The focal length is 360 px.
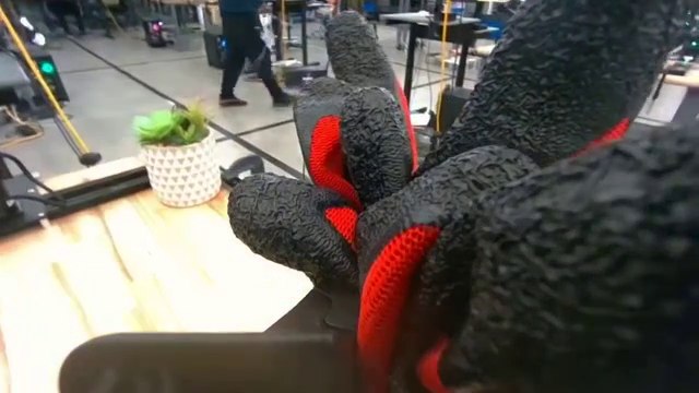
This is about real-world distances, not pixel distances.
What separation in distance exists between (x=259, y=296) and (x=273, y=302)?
2.5 centimetres

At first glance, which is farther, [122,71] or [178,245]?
[122,71]

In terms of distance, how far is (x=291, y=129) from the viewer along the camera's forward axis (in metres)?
3.37

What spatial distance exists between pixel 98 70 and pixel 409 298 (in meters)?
6.42

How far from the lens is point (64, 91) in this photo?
3991 millimetres

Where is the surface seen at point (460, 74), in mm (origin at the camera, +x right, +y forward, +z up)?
(863, 2671, 945)

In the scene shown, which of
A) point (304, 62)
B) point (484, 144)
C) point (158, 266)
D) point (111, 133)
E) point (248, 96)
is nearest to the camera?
point (484, 144)

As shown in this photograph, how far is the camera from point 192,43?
6.47m

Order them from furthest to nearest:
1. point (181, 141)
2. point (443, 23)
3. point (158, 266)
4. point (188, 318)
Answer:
point (443, 23) > point (181, 141) > point (158, 266) > point (188, 318)

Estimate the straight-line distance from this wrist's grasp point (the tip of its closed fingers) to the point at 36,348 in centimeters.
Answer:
51.7

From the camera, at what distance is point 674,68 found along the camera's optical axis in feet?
6.12

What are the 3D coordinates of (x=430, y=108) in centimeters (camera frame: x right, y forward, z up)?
(85.1, 356.7, 91.6)

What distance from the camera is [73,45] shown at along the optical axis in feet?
18.82

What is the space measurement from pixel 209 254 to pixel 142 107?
394.2cm

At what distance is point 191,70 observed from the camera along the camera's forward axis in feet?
16.98

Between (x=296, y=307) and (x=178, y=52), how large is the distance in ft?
23.30

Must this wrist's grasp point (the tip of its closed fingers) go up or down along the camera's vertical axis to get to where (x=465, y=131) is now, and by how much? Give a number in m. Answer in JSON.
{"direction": "up", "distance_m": 0.033}

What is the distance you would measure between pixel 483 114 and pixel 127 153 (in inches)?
131.65

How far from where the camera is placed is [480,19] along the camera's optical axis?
260.6cm

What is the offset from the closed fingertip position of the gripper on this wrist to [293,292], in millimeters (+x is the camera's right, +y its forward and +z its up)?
(-88, 400, -115)

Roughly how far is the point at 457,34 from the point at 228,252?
7.937 feet

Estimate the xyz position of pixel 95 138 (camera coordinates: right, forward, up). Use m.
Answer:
(-2.229, 3.107, 0.543)

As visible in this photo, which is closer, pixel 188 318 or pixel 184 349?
pixel 184 349

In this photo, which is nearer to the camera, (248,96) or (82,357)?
(82,357)

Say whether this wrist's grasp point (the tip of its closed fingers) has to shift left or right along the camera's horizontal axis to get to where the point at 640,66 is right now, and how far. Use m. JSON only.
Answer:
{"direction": "right", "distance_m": 0.039}

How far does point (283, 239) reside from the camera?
0.271 ft

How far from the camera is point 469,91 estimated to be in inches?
95.11
